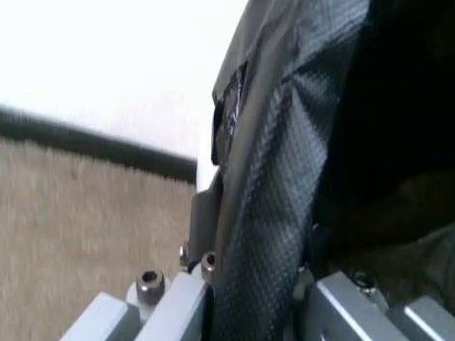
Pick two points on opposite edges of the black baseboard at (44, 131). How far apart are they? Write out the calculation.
True span ≈ 3.8 cm
Endpoints: (42, 145), (47, 121)
Span in pixels = sqrt((47 - 42)^2 + (145 - 121)^2) = 25 px
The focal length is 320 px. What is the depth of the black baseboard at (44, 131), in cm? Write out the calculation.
Distance from the camera = focal length * true span / span in pixels = 320 * 3.8 / 25 = 48.6 cm
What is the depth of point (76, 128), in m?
0.52
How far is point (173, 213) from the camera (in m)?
0.60
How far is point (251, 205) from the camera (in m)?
0.07
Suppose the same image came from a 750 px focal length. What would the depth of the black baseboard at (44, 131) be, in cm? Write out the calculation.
Distance from the camera = focal length * true span / span in pixels = 750 * 3.8 / 25 = 114.0 cm
